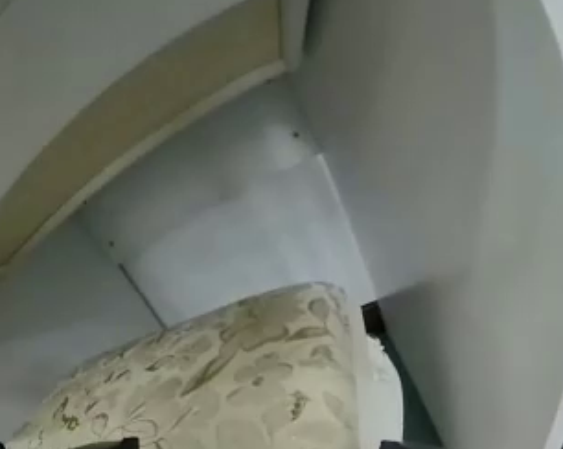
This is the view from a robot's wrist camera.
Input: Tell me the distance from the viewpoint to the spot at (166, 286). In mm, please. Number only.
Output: 735
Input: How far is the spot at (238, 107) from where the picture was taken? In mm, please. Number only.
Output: 629
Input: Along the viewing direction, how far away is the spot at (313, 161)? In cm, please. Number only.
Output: 65.9
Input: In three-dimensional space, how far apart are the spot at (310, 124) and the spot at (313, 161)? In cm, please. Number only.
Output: 8.2
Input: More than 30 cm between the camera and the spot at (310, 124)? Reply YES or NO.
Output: YES.
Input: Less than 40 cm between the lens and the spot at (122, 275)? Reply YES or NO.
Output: NO.
